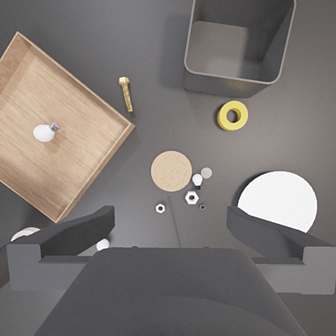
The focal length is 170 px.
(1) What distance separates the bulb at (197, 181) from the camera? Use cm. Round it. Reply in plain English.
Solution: From the viewpoint of this photo, the bulb at (197, 181) is 39 cm away.
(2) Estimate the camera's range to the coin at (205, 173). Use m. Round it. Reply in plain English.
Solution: Relative to the camera, the coin at (205, 173) sits at a depth of 0.41 m.
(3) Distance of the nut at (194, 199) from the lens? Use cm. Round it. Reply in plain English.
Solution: Measured from the camera, the nut at (194, 199) is 41 cm away.
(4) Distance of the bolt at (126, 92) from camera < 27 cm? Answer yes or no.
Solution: No
